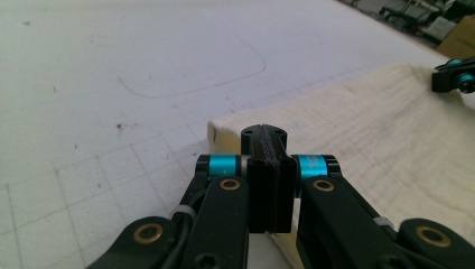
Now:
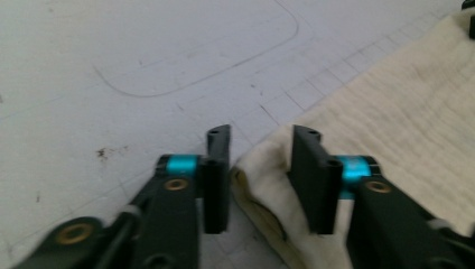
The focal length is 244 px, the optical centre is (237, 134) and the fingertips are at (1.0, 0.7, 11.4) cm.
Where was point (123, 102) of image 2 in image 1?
[136, 99]
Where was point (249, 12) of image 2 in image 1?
[230, 54]
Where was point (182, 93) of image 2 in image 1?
[177, 98]
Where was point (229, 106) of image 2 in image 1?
[209, 108]
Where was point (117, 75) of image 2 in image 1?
[133, 83]
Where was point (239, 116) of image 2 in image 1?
[215, 114]
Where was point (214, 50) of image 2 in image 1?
[202, 75]
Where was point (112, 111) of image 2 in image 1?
[128, 103]
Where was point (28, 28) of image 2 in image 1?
[75, 51]
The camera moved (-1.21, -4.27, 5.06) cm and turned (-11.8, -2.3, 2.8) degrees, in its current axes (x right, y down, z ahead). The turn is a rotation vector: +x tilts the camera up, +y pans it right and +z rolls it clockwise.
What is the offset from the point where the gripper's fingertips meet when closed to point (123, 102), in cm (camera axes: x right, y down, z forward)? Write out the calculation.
Same point in image 1: (136, 99)
Lens distortion: small
Corrected for the turn = (136, 99) rotated by (11.8, 2.3, -2.8) degrees = (140, 51)
Parallax in y = 51 - 102 = -51 px
Pixels from centre = 51 - 134 = -83 px
Depth = (focal length · move down - pixels from centre · move ahead) / parallax = (244 · (-4.27) - (-83) · 5.06) / (-51) = (-1041.88 - (-419.98)) / (-51) = -621.9 / (-51) = 12.2 cm
Right of the camera = (x - centre x) · depth / focal length = (123 - 237) · 12.2 / 244 = -5.7 cm
Down from the camera = (y - centre y) · depth / focal length = (102 - 134) · 12.2 / 244 = -1.6 cm
Offset = (right, down, depth) - fingertips = (-5.7, -1.6, 12.2) - (1.0, 0.7, 11.4) = (-6.7, -2.3, 0.8) cm
Between the fingers? no
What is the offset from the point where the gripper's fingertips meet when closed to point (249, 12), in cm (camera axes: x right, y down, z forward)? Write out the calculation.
Same point in image 1: (230, 54)
Lens distortion: small
Corrected for the turn = (230, 54) rotated by (11.8, 2.3, -2.8) degrees = (234, -6)
Parallax in y = -6 - 12 = -18 px
Pixels from centre = -6 - 134 = -140 px
Depth = (focal length · move down - pixels from centre · move ahead) / parallax = (244 · (-4.27) - (-140) · 5.06) / (-18) = (-1041.88 - (-708.4)) / (-18) = -333.48 / (-18) = 18.5 cm
Right of the camera = (x - centre x) · depth / focal length = (249 - 237) · 18.5 / 244 = 0.9 cm
Down from the camera = (y - centre y) · depth / focal length = (12 - 134) · 18.5 / 244 = -9.2 cm
Offset = (right, down, depth) - fingertips = (0.9, -9.2, 18.5) - (1.0, 0.7, 11.4) = (-0.1, -9.9, 7.1) cm
Between the fingers? no
